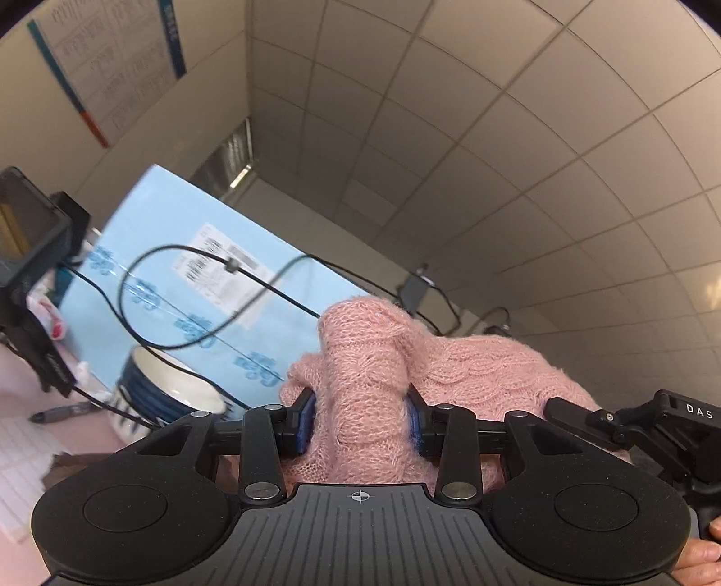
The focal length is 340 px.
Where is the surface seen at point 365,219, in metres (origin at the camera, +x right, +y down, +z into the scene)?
(0.035, -1.048, 3.793)

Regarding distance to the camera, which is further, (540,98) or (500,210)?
(500,210)

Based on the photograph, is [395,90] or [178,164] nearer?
[395,90]

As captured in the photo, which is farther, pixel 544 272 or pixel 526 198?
pixel 544 272

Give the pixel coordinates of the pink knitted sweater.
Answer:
[370, 360]

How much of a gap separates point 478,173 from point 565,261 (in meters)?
1.075

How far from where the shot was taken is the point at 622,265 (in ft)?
6.628

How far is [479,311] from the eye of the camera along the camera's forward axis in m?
4.256

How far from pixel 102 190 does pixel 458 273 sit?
11.649ft

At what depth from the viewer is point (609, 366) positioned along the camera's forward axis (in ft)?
11.063

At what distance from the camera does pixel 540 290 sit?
9.957ft

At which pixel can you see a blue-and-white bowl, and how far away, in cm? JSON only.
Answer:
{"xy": [171, 387], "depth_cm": 26.5}

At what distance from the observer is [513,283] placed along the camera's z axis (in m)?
3.232

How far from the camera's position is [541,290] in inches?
119.05

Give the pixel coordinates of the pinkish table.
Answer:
(27, 383)

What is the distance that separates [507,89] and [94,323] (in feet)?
6.703

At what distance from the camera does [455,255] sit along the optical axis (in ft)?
11.242

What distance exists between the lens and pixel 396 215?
3.382m

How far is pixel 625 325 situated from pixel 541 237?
1.379 metres

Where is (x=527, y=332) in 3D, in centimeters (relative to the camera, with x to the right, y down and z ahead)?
(214.6, 29.1, 401.0)
